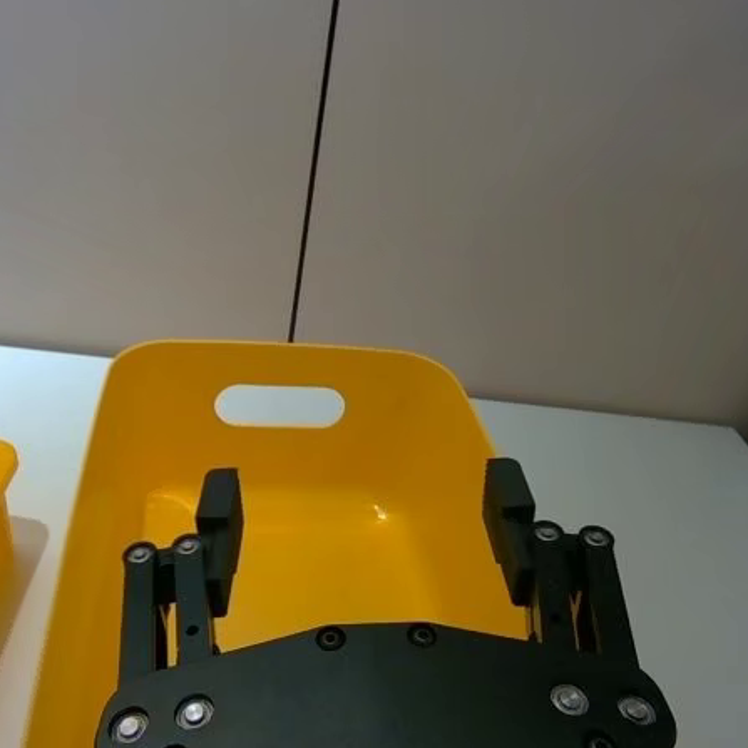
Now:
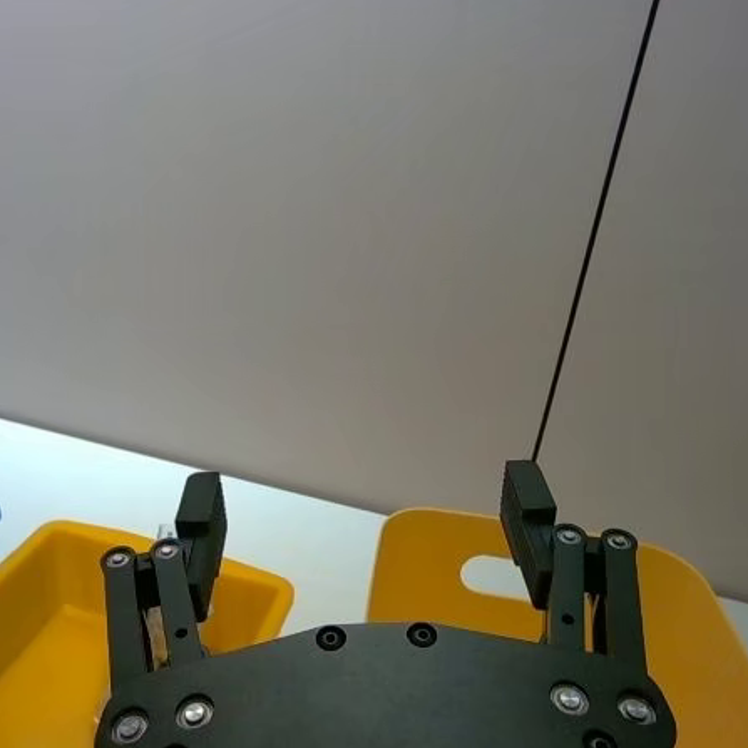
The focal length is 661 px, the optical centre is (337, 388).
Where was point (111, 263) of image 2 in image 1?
out of view
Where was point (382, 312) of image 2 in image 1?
[102, 116]
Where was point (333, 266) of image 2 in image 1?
[29, 56]
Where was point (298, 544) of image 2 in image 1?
[42, 402]
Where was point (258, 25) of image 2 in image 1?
out of view
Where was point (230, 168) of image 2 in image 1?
out of view
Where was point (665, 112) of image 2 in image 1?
out of view
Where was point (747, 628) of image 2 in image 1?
[505, 428]
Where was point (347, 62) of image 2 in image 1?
out of view
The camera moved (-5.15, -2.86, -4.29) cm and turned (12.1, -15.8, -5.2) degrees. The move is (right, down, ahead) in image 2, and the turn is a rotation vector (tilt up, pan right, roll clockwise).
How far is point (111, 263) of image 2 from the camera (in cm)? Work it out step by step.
Same point in image 1: out of view, so can't triangulate
Depth by eye: about 57.0 cm
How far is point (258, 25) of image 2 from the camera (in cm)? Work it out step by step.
Same point in image 1: out of view, so can't triangulate
Depth by eye: about 45.6 cm
